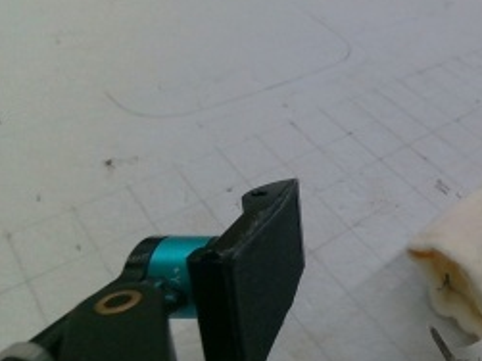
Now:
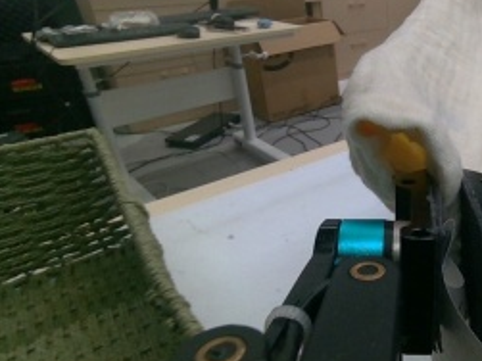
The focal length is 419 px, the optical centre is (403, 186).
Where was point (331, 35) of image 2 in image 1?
out of view
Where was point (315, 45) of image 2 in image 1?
out of view
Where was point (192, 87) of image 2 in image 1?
out of view
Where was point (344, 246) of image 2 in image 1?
on the gripper
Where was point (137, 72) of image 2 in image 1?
out of view
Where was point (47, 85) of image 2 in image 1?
out of view
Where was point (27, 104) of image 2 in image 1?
out of view
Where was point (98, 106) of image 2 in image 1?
out of view
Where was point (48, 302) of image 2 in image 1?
out of view
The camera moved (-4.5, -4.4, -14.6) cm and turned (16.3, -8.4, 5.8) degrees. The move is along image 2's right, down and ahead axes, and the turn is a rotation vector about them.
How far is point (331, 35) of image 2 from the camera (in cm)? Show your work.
In image 1: out of view, so can't triangulate
Estimated depth ≈ 253.9 cm
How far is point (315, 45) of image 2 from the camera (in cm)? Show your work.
In image 1: out of view, so can't triangulate
Estimated depth ≈ 249.1 cm
